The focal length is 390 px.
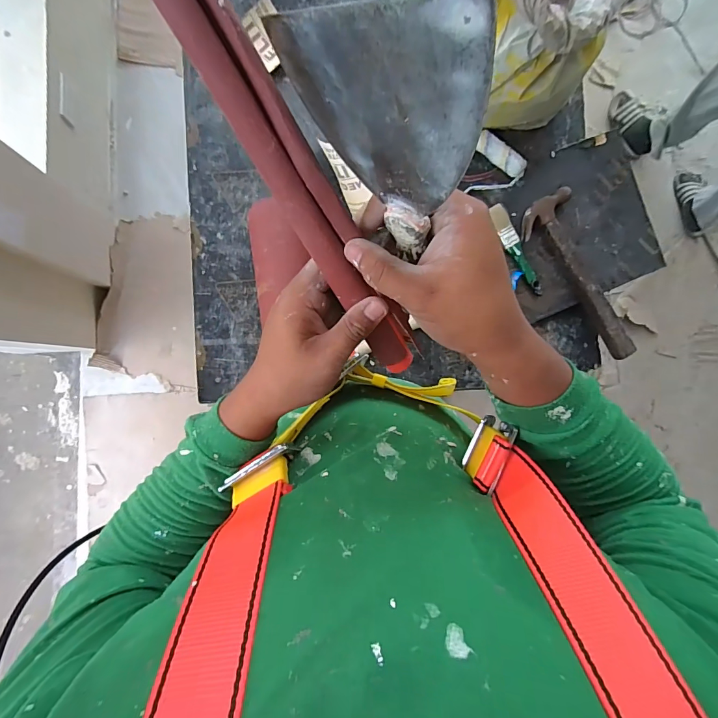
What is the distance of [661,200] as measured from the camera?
1.72 m

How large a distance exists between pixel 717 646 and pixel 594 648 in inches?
2.64

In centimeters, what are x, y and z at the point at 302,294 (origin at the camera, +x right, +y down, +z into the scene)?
(-4.1, -4.7, 28.1)

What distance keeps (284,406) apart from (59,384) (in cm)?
153.9

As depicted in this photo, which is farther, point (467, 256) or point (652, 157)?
point (652, 157)

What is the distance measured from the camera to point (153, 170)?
142.1 centimetres

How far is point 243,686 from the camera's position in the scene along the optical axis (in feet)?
0.59

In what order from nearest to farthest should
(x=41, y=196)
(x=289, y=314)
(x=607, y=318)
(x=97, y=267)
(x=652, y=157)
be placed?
1. (x=289, y=314)
2. (x=607, y=318)
3. (x=41, y=196)
4. (x=97, y=267)
5. (x=652, y=157)

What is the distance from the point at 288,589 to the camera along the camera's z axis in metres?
0.22

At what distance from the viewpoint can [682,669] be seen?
7.24 inches

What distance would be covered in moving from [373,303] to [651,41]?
2.31 meters

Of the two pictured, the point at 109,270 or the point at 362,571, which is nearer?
the point at 362,571

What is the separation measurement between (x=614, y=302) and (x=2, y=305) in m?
2.13

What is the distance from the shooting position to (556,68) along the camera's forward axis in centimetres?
58.1

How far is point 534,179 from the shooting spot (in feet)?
2.43

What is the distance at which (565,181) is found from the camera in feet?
2.45

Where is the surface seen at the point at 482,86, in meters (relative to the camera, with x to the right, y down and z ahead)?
(0.047, -0.104, 0.146)

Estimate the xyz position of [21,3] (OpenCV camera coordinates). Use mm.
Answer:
(-886, -932, 1009)

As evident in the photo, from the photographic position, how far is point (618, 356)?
736 mm

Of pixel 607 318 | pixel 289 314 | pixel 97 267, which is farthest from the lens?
pixel 97 267

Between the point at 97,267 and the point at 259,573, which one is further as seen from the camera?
the point at 97,267

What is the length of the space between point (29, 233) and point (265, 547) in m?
1.22

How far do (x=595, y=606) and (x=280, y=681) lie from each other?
0.551 feet
